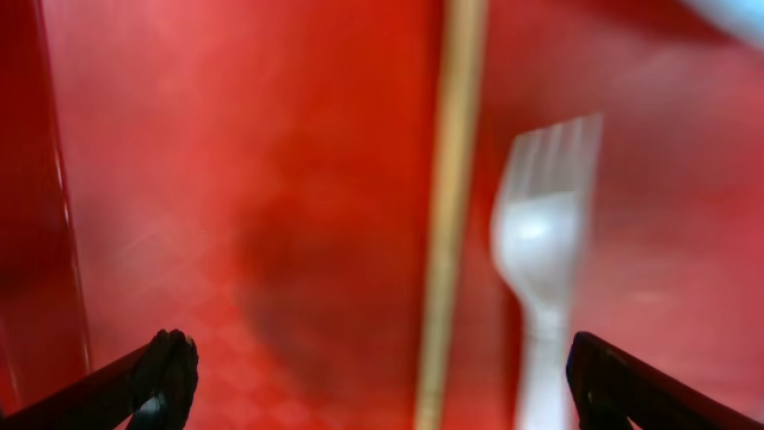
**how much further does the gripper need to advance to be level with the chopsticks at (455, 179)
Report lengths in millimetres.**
About 27 mm, forward only.

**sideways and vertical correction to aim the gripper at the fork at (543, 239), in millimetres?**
47 mm right and 17 mm up in the gripper frame.

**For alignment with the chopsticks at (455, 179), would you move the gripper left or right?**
right

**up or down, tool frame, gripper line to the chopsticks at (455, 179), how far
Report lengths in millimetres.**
Estimate: 35 mm up.

